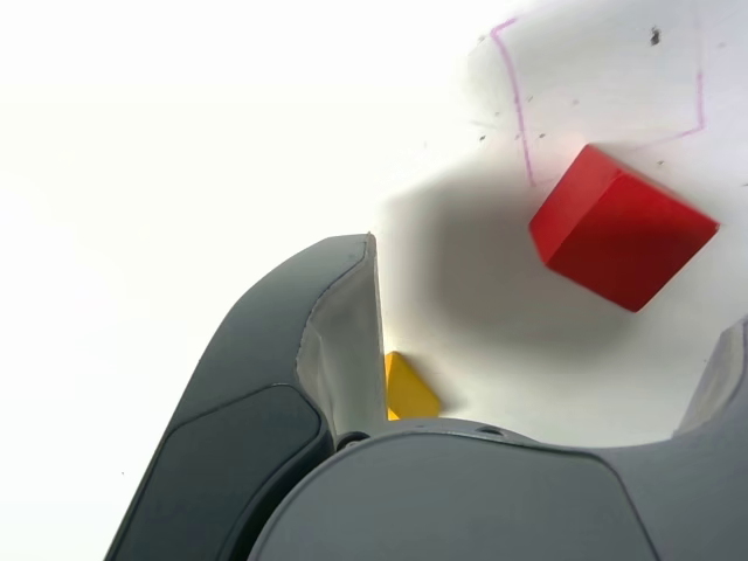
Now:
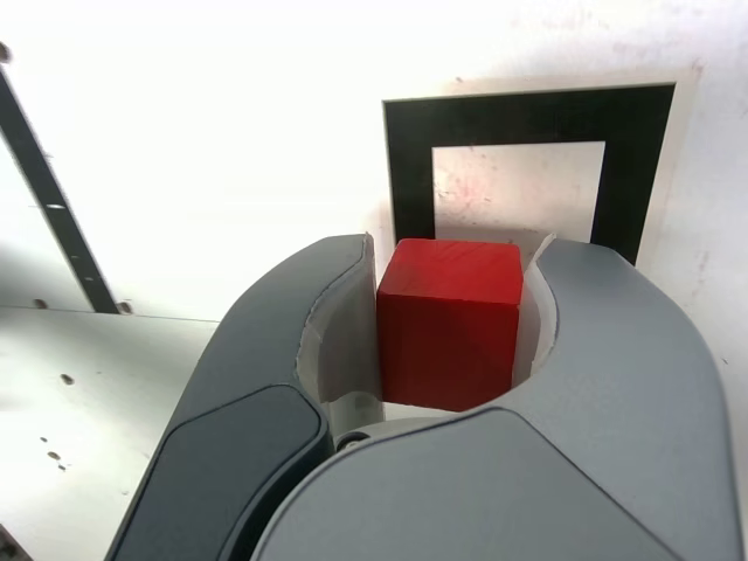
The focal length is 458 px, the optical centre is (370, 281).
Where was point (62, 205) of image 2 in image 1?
out of view
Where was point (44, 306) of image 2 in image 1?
out of view
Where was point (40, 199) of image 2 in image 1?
out of view
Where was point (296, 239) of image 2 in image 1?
out of view
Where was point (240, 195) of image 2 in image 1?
out of view
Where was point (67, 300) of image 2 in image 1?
out of view
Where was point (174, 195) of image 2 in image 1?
out of view
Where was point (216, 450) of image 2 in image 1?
on the gripper
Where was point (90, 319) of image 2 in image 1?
out of view
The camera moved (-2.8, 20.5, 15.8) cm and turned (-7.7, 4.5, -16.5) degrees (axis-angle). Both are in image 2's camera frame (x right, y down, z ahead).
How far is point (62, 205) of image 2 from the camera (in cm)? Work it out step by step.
Same point in image 1: out of view, so can't triangulate
Depth by eye ~ 23.5 cm
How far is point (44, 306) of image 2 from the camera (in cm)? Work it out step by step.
Same point in image 1: out of view, so can't triangulate
Depth by eye ~ 28.3 cm
